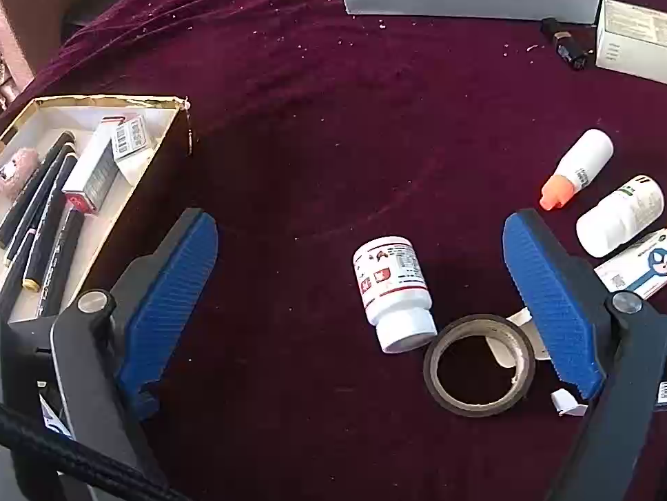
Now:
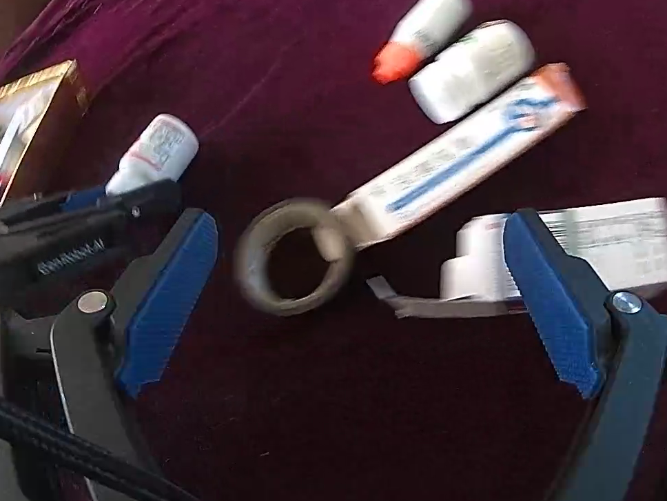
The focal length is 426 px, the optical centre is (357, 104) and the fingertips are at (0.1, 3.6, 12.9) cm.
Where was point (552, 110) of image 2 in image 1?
out of view
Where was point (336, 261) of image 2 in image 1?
[526, 373]
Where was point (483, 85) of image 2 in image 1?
[631, 231]
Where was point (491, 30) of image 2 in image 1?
[644, 186]
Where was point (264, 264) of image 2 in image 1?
[437, 364]
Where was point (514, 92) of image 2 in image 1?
[652, 241]
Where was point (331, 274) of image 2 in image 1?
[521, 384]
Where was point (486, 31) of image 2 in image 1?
[641, 187]
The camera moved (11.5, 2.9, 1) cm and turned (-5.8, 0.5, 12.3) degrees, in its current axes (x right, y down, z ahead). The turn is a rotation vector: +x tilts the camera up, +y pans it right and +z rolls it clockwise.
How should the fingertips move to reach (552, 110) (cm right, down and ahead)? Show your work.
Match in image 1: out of view, so can't triangulate
Depth by eye ≈ 19.0 cm
Right of the camera ≈ 9.4 cm
Down from the camera ≈ 0.3 cm
Offset = (right, down, depth) − fingertips = (9.4, 0.3, 19.0) − (0.1, 3.6, 12.9) = (9.3, -3.3, 6.1) cm
Would closing now pinch that exact spot? no
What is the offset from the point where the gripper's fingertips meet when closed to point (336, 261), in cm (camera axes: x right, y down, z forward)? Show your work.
Match in image 1: (526, 373)
Lens distortion: too large to triangulate
Depth by eye ≈ 17.3 cm
Right of the camera ≈ -0.9 cm
Down from the camera ≈ 6.7 cm
Offset = (right, down, depth) − fingertips = (-0.9, 6.7, 17.3) − (0.1, 3.6, 12.9) = (-1.0, 3.1, 4.4) cm
Would closing now pinch that exact spot? no
